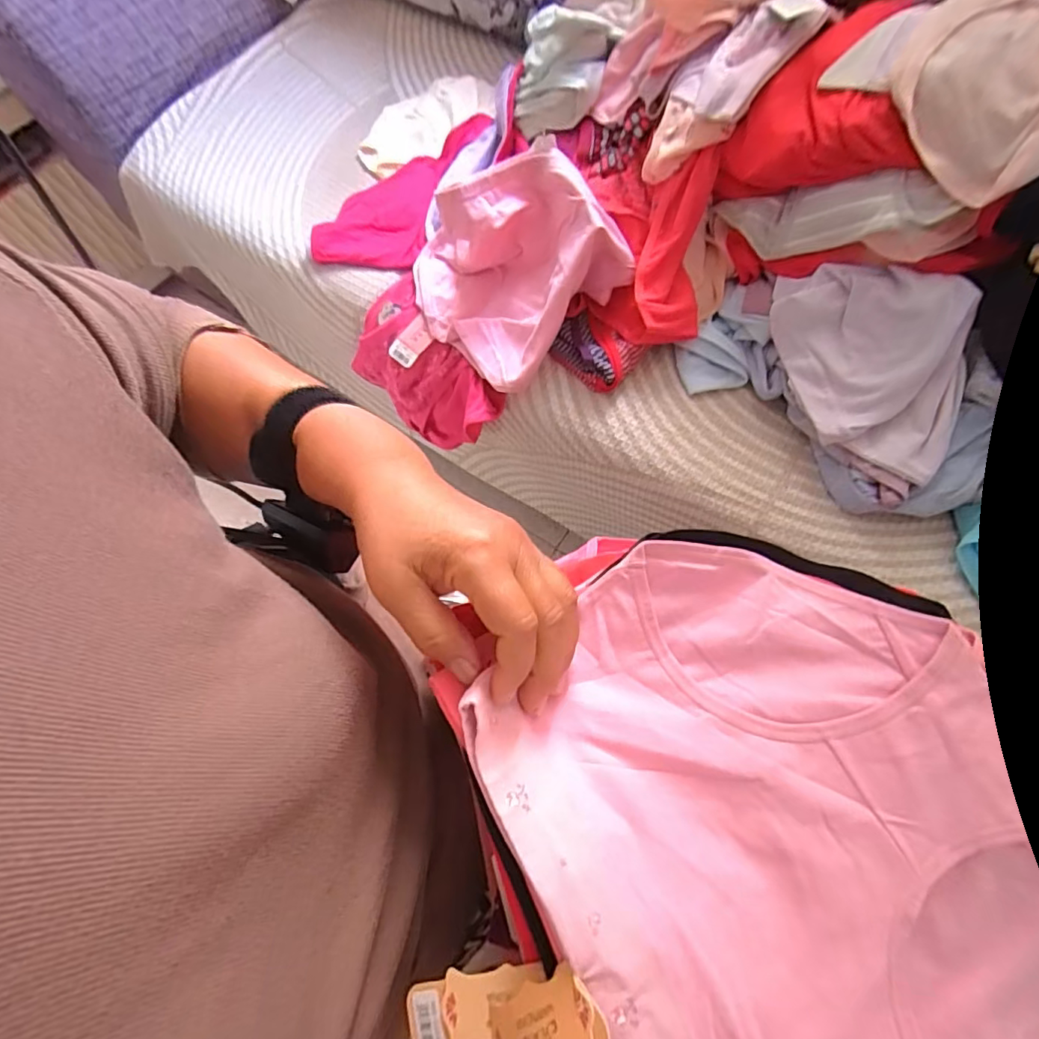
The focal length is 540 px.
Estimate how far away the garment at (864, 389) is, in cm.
47.0
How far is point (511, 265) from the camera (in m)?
0.499
